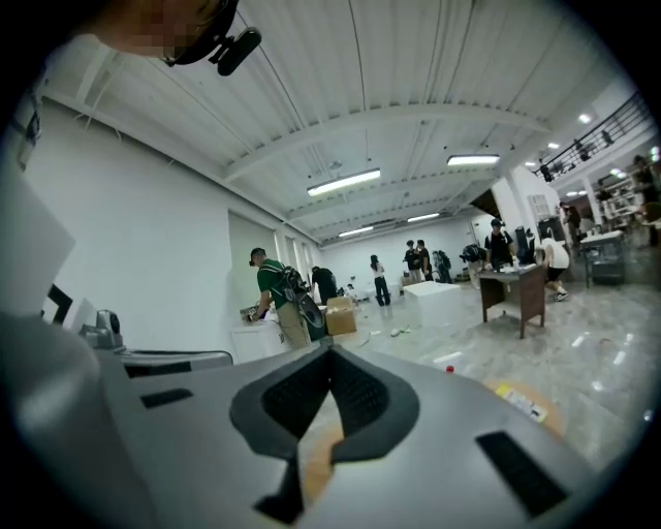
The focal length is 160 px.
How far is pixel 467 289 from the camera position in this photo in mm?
3557

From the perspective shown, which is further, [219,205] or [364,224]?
[364,224]

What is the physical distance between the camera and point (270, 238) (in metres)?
3.193

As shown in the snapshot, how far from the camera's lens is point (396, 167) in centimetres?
250.0

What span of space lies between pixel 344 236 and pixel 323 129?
12.132 feet

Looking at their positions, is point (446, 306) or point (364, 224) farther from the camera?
point (364, 224)

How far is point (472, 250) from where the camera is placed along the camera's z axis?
3.336m

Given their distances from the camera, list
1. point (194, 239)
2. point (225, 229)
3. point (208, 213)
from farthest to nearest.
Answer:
point (225, 229) → point (208, 213) → point (194, 239)

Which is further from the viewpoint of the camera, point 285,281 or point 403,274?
point 403,274

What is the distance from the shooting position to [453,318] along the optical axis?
215.2 cm

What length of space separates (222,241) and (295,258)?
97.31 inches

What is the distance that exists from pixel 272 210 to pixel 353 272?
3135 millimetres

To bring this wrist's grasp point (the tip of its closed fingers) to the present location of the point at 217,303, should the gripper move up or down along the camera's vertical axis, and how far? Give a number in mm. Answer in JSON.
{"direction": "down", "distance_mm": 348}

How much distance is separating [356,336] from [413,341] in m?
1.027

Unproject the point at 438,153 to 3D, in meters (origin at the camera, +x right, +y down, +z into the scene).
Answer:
(1.920, -2.062, 2.102)

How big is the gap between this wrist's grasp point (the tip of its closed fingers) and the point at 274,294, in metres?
1.771

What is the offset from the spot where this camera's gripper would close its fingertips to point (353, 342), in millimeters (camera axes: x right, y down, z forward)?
(377, 1194, 2345)

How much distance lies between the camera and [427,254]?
12.799 feet

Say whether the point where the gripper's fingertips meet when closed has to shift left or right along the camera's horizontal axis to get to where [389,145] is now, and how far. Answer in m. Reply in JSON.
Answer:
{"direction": "right", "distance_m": 0.878}

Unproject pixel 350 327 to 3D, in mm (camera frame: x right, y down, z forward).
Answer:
(374, 1161, 2945)

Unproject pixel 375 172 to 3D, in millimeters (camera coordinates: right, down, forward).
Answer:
(652, -1429, 2061)

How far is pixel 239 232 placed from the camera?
225.2cm

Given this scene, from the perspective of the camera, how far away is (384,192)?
3.061 meters

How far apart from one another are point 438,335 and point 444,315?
0.457m

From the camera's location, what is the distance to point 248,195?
7.015 feet

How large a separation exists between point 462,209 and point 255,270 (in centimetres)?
655.0

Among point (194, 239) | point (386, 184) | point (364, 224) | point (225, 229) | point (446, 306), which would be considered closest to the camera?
point (194, 239)
